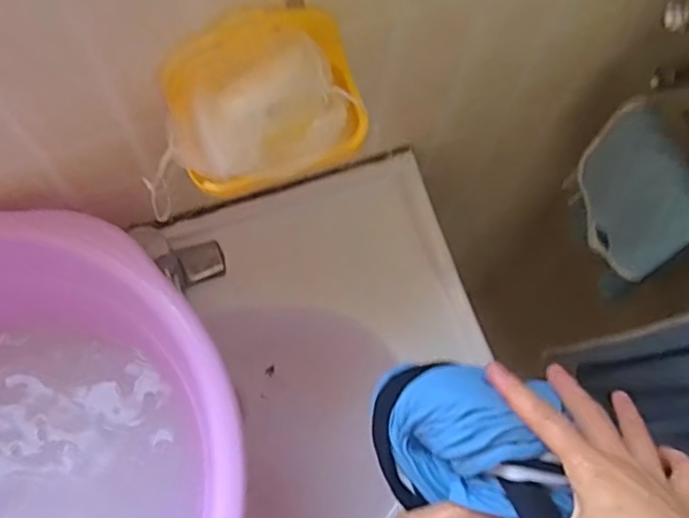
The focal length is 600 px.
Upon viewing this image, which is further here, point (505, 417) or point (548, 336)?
point (548, 336)

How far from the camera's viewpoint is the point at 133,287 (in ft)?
1.614

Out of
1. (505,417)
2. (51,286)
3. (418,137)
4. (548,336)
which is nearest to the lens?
(505,417)

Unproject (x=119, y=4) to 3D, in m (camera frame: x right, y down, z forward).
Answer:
(-0.145, -0.163, 0.374)

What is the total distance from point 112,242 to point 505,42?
1.242 feet

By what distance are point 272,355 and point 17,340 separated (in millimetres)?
286

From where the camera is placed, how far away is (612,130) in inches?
24.72

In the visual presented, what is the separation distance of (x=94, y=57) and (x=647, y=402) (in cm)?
62.7

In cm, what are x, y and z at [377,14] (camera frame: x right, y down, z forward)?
(2.3, -18.1, 45.4)

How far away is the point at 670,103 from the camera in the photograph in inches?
25.23

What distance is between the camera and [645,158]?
1.992ft

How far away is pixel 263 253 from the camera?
26.67 inches

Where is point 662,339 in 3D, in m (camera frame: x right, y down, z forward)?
(0.323, 0.083, 0.655)

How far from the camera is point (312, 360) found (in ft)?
2.340

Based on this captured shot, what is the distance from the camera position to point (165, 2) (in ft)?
1.233

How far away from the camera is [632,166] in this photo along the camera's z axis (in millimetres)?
622

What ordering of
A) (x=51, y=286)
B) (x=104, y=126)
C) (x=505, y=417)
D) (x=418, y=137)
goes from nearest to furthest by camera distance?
(x=505, y=417)
(x=104, y=126)
(x=51, y=286)
(x=418, y=137)

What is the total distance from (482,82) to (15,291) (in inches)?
18.64

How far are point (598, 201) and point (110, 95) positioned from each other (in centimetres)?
51.1

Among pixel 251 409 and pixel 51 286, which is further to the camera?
pixel 251 409

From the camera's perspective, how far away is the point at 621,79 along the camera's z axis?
2.352 feet

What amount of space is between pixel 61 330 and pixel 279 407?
28.5cm
